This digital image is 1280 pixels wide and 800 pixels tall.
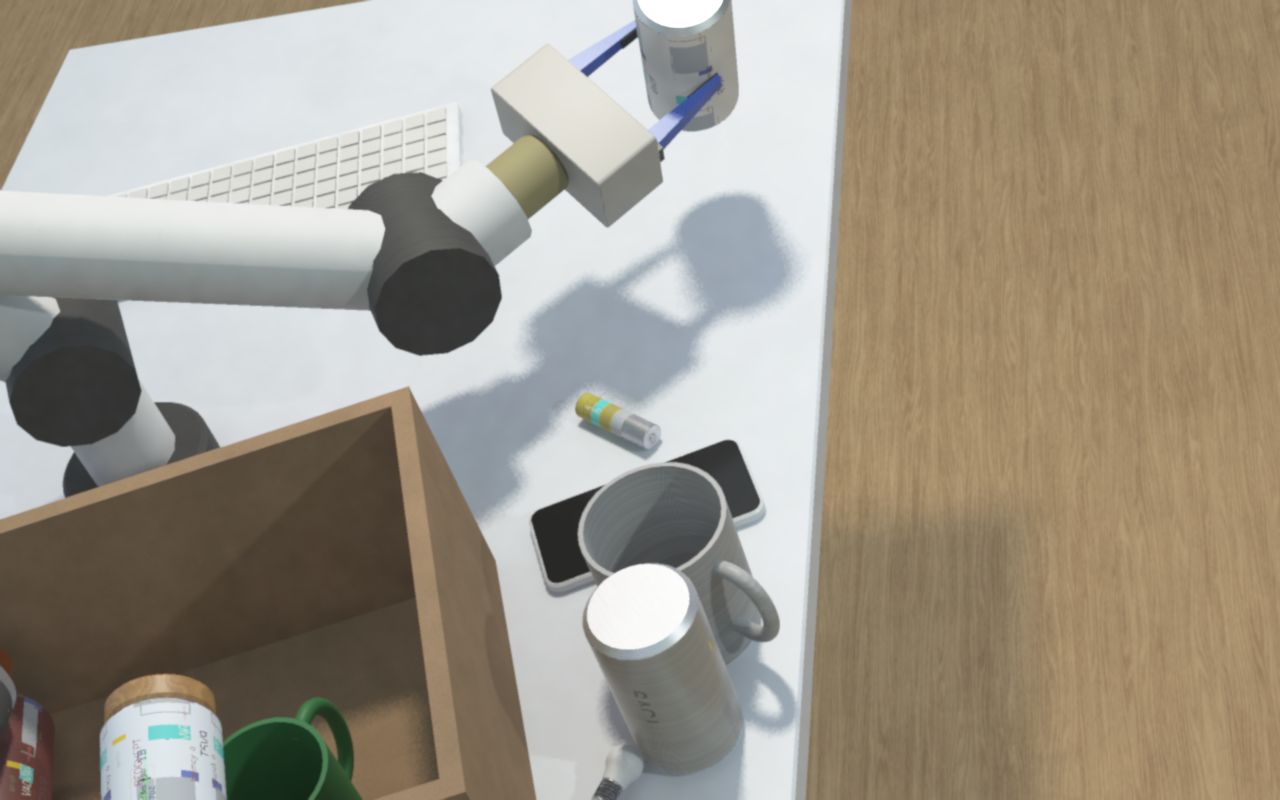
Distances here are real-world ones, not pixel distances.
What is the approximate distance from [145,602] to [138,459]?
6.25 inches

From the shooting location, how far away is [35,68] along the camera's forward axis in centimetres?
376.1

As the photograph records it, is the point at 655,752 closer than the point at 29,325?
Yes

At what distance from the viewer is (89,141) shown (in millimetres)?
1794

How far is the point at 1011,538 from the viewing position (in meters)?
2.399

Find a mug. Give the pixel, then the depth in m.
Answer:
(674,533), 1.245 m

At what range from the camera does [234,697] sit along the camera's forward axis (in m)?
1.289

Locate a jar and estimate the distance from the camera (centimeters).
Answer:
(162, 741), 105.3 centimeters

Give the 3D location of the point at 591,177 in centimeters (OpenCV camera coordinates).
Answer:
(-3.2, -14.6, 130.6)

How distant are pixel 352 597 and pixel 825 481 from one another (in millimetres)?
1312

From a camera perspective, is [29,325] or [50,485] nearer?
[29,325]

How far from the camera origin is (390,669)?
4.169ft

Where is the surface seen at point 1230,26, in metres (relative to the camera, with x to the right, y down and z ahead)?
(0.872, -0.551, 2.940)

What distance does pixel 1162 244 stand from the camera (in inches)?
105.11

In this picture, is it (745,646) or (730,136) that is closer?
(745,646)

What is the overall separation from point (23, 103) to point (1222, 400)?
2294mm

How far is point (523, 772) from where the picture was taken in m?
1.162

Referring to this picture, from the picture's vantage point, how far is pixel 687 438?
1.346 meters

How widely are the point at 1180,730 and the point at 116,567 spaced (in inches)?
51.99
